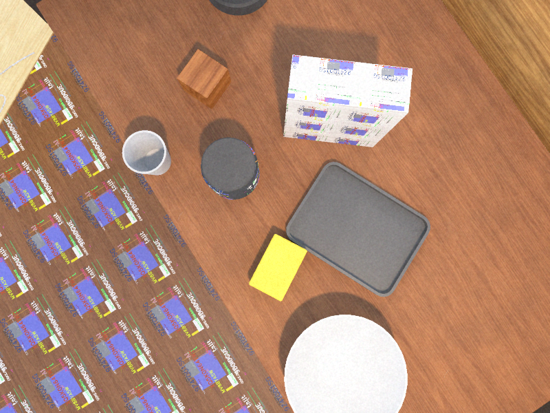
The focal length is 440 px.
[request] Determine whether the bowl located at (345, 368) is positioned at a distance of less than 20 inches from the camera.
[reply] No.
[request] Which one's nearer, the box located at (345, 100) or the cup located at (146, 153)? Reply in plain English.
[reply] Comparing the box located at (345, 100) with the cup located at (146, 153), the nearer to the camera is the box.
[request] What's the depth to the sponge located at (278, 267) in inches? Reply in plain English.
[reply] Relative to the camera, the sponge located at (278, 267) sits at a depth of 28.6 inches.
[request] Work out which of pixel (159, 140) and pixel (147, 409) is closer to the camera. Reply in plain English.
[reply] Of pixel (159, 140) and pixel (147, 409), the shallower in depth is pixel (159, 140).
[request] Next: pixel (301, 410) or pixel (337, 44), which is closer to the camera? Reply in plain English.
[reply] The nearer to the camera, of pixel (301, 410) and pixel (337, 44), is pixel (301, 410).
